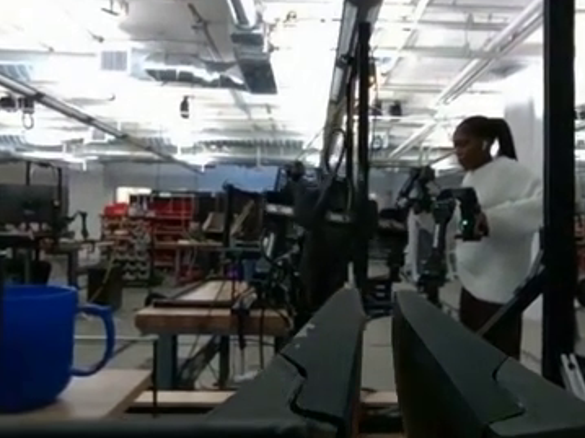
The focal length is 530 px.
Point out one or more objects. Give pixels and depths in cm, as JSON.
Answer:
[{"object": "table", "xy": [212, 319], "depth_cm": 180.2}]

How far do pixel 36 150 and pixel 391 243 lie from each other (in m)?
5.834

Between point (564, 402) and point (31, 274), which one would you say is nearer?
point (564, 402)

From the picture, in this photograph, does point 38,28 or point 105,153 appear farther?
point 105,153

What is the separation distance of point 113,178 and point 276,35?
256.1 cm

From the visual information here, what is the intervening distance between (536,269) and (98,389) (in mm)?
602

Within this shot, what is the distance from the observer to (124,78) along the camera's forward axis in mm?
5418

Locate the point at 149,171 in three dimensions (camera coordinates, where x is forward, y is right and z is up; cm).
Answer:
(595.0, -156.1, 51.9)

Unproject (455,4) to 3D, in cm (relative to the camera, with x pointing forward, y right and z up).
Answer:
(413.6, 131.0, 172.6)

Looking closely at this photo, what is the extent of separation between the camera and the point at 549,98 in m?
0.732

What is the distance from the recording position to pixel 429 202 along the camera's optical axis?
666 mm

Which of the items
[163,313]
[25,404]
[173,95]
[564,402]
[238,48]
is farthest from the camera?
[173,95]

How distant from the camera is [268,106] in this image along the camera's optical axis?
18.646 feet

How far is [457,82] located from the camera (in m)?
5.085

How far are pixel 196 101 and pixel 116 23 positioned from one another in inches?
45.10

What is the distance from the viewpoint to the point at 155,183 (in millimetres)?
5964

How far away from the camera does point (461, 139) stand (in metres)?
2.274

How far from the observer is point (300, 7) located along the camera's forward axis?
4.223 m
